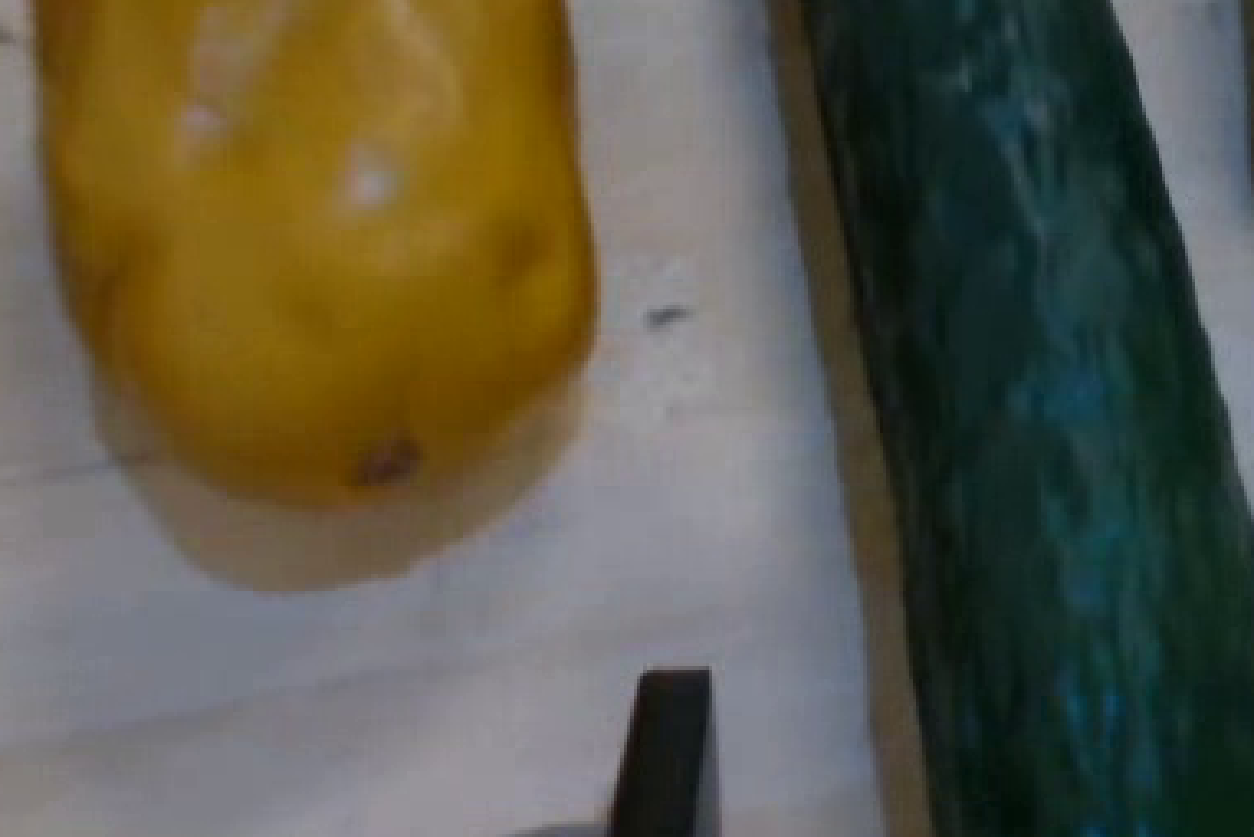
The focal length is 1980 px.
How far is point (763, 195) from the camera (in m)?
0.253
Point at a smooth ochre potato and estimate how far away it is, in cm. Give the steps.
Position in the image: (300, 119)
Endpoints: (40, 150), (572, 89)
Apparent size = sqrt((572 - 40)^2 + (150 - 89)^2) = 535 px
Real size: about 5.5 cm
Distance = focal length * real size / apparent size = 1980 * 5.5 / 535 = 20.4 cm
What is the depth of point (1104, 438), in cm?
20.2
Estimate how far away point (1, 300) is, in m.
0.251
